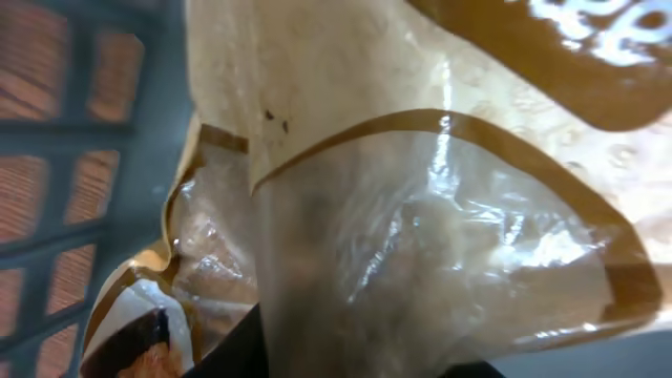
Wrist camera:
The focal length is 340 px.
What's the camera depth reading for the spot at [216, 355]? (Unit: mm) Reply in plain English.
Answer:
The z-distance from the camera to the spot at [216, 355] is 61 mm.
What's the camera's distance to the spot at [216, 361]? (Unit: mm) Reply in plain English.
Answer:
The distance between the lens and the spot at [216, 361] is 59 mm.
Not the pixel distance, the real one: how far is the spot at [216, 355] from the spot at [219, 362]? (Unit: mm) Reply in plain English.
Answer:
Going straight from the spot at [216, 355] to the spot at [219, 362] covers 3 mm.
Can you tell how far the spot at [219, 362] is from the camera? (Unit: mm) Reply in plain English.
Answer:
In camera coordinates, the spot at [219, 362] has a depth of 59 mm.
